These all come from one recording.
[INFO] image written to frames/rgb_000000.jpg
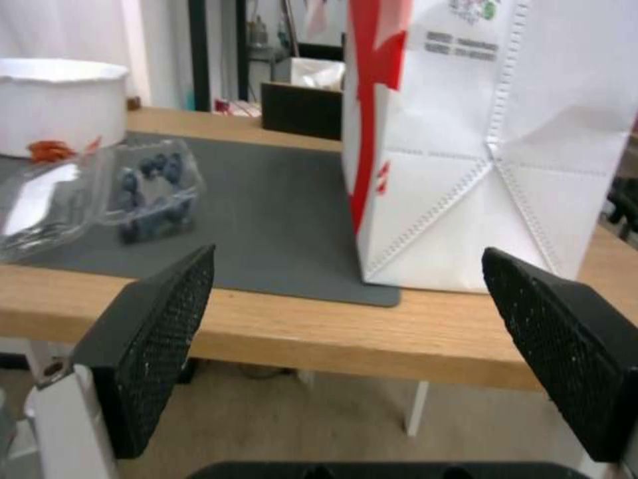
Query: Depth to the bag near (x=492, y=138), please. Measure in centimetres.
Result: Approx. 25.6 cm
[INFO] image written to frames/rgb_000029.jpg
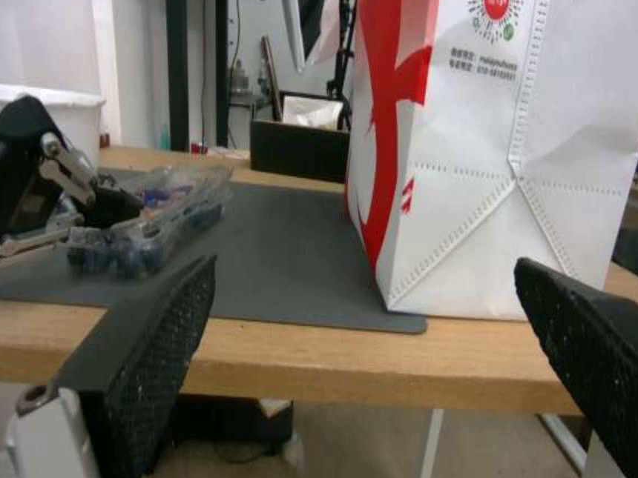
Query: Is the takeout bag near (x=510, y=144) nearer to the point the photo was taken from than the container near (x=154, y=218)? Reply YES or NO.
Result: YES
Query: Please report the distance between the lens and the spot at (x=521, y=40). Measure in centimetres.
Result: Approx. 26.1 cm
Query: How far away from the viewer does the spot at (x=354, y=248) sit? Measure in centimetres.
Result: Approx. 43.5 cm
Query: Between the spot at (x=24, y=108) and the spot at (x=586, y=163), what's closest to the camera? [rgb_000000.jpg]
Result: The spot at (x=586, y=163)
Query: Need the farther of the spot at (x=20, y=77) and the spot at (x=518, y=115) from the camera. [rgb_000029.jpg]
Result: The spot at (x=20, y=77)
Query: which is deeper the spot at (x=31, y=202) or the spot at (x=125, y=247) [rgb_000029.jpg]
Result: The spot at (x=125, y=247)
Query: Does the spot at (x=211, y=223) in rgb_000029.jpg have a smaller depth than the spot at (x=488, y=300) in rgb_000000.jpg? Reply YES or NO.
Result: NO
